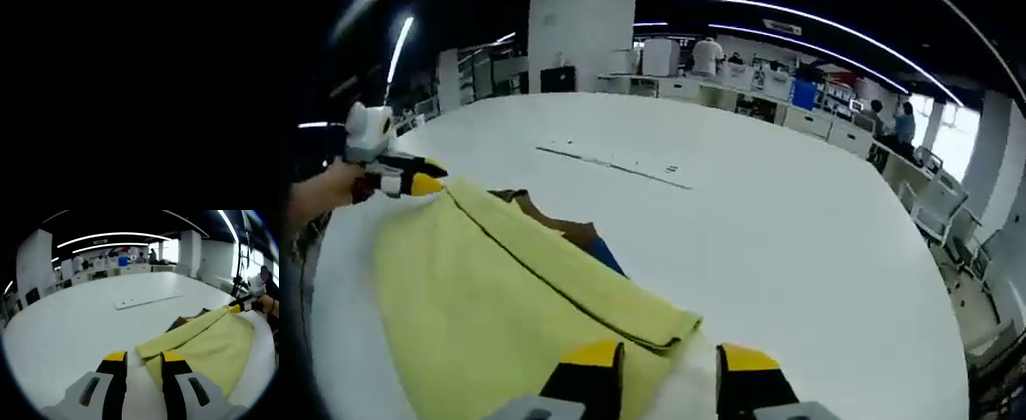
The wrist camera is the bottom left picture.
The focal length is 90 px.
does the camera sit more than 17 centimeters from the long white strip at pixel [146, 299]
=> yes
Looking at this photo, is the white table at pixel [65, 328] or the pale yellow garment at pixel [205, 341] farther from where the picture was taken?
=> white table
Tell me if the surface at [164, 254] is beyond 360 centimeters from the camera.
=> yes
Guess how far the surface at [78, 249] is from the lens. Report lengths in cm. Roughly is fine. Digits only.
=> 346
